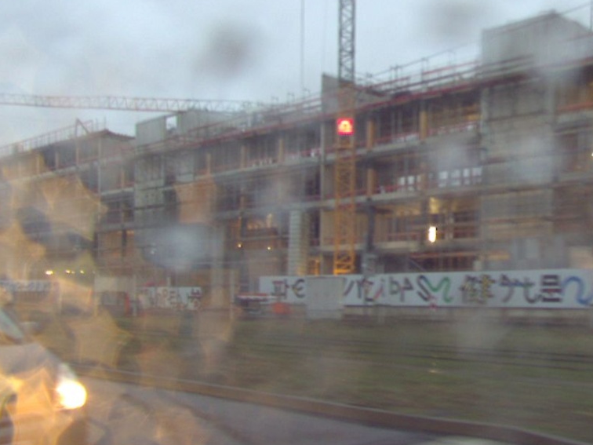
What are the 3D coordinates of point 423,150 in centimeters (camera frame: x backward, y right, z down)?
(-5781, 952, -522)

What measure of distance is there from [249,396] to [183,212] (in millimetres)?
71802

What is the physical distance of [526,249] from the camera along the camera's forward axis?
42.9 metres

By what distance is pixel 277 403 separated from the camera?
9505mm

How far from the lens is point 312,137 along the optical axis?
70013mm

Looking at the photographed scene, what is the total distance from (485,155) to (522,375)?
42.7 metres

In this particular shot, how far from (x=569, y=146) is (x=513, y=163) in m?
3.89

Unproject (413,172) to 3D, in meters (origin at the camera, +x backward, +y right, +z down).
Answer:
(-55.89, 8.52, -3.52)

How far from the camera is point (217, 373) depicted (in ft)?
41.1

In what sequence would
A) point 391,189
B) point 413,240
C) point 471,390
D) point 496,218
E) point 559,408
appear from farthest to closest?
point 413,240 → point 391,189 → point 496,218 → point 471,390 → point 559,408

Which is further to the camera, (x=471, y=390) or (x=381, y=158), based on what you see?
(x=381, y=158)

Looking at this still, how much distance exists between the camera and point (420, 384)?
10.7 meters

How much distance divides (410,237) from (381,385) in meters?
48.3

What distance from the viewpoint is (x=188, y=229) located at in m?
80.2

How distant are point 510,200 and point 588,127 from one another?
6.84 meters

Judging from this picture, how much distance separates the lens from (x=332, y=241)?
217 ft

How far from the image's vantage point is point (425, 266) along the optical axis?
57237 mm

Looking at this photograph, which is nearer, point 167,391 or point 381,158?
point 167,391

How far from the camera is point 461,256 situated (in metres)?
52.3

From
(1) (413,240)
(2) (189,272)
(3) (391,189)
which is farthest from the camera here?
(2) (189,272)

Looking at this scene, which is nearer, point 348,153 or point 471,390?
point 471,390

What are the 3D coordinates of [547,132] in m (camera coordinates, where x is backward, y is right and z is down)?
(-50.02, 16.37, -5.71)

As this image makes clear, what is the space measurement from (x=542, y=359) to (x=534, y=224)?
3563 cm
